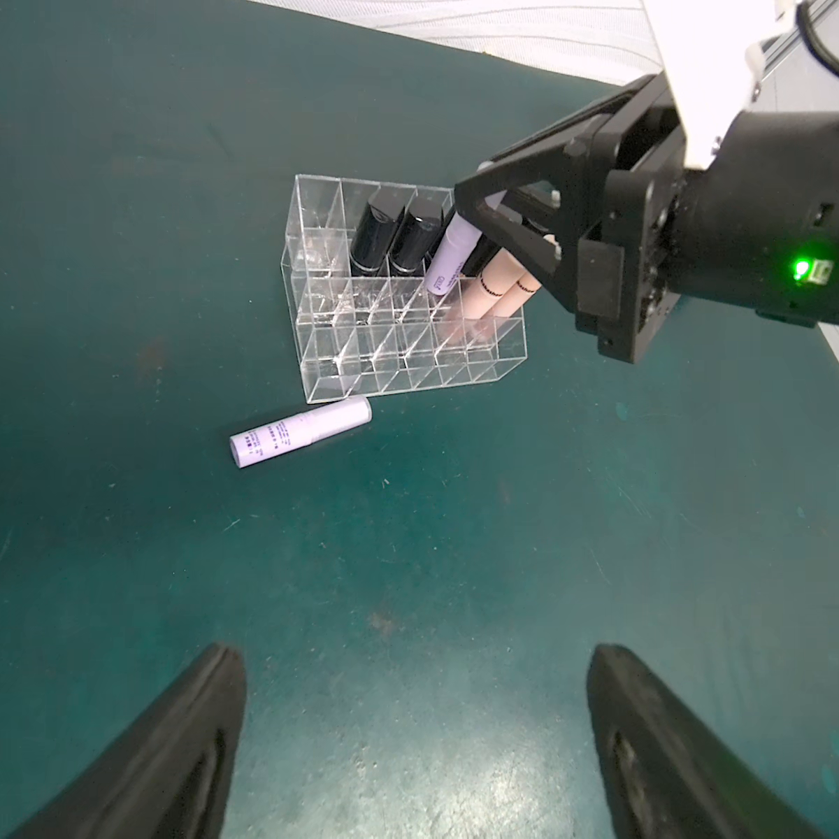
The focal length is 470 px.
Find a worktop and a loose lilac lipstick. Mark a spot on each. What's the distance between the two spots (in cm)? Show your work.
Worktop: at (45, 291), depth: about 24.8 cm
Loose lilac lipstick: at (300, 434), depth: about 26.4 cm
Offset in the image plane: about 14.9 cm
Depth offset = 26.4 - 24.8 = 1.6 cm
Total distance = sqrt(offset in the image plane^2 + depth offset^2) = sqrt(14.9^2 + 1.6^2) = 15.0 cm
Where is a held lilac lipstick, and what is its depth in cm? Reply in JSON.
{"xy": [450, 257], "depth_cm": 23.2}
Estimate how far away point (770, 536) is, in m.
0.405
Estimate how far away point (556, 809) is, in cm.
26.1
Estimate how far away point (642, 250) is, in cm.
13.7
